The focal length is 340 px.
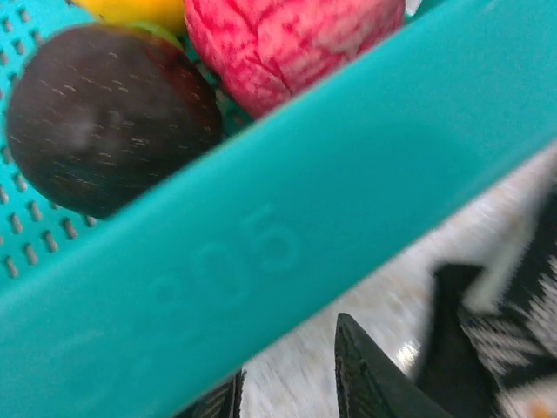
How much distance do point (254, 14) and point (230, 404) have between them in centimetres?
9.2

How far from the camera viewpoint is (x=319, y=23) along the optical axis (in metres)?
0.075

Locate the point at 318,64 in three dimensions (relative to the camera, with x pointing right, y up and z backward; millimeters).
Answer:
(9, 34, -80)

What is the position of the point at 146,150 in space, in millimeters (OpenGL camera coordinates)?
(-32, 14, -81)

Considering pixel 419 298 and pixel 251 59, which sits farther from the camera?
pixel 419 298

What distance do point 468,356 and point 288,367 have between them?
0.060 meters

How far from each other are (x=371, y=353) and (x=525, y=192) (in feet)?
0.337

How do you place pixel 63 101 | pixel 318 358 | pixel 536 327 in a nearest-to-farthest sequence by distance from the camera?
pixel 63 101, pixel 536 327, pixel 318 358

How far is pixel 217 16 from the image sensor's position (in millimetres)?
82

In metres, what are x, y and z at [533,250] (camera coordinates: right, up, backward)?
(0.081, -0.013, -0.108)

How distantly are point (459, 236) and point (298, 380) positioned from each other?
0.263ft

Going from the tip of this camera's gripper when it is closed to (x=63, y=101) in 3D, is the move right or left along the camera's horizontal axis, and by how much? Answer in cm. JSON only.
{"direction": "left", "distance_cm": 5.1}

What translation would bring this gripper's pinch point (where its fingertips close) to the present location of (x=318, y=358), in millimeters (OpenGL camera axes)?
(11, -19, -28)

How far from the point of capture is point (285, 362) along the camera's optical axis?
0.123 m

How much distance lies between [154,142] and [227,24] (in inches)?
1.30

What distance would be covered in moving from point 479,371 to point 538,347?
0.060ft

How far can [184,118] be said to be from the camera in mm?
84

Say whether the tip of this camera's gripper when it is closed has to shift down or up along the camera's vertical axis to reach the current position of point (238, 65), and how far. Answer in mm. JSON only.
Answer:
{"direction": "up", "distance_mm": 70}

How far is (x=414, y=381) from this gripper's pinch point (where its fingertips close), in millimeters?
54

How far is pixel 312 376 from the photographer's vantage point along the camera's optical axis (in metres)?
0.121

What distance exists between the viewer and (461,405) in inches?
4.25

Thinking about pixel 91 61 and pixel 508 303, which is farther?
pixel 508 303

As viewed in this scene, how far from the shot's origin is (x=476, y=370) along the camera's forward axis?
0.108 metres

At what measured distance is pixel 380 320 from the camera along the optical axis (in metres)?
0.124

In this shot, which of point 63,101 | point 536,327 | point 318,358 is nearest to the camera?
point 63,101

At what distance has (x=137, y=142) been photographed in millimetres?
80
